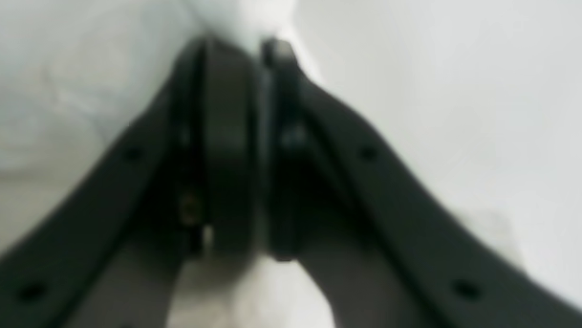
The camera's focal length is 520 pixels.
Now find how far pixel [509, 19] is from pixel [453, 105]. (in m) Roughly is fine. Answer in a sentence.

I get 0.05 metres.

Pixel [44, 275] and pixel [81, 33]: which is further from the camera? Tell me briefly.

Probably pixel [81, 33].

What distance is there between pixel [396, 88] and pixel [568, 273] in m? Roughly is fine. Tell me briefly.

approx 0.10 metres

Camera-to-pixel [396, 88] range in m? Roughly is fine. Answer in a sentence.

It's 0.23 metres away.

